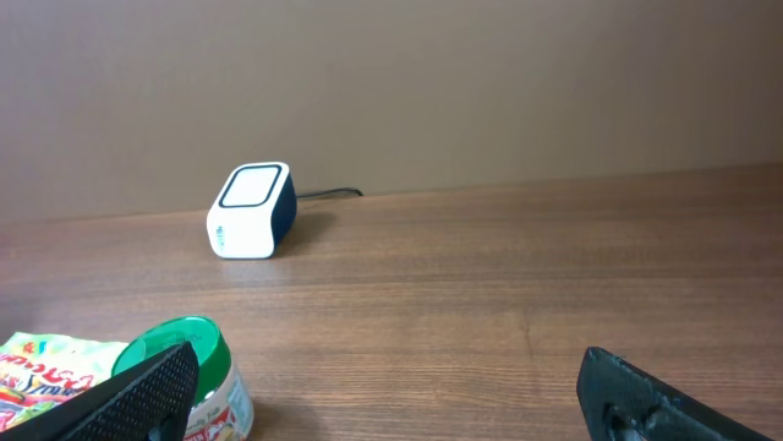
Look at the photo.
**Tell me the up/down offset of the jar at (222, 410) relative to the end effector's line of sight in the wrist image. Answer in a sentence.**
That's 5.3 inches down, gripper frame.

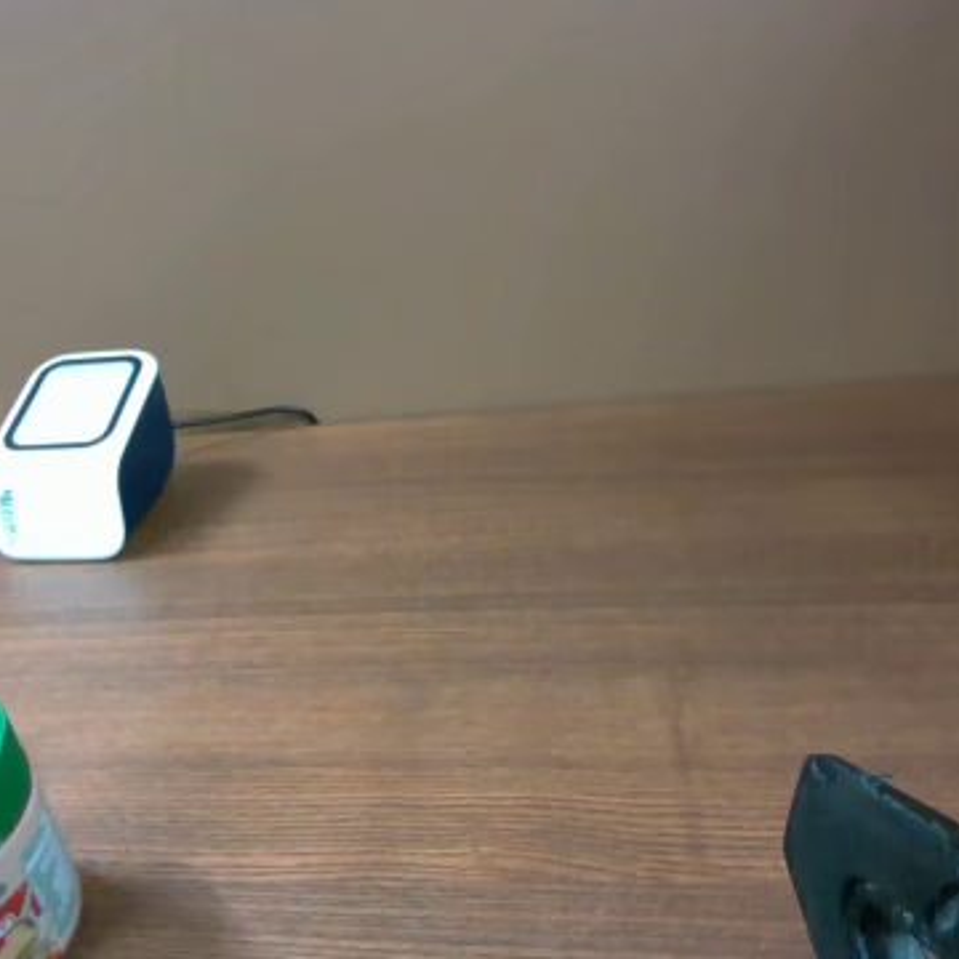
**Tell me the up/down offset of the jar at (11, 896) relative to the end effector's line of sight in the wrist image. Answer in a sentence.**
That's 5.3 inches down, gripper frame.

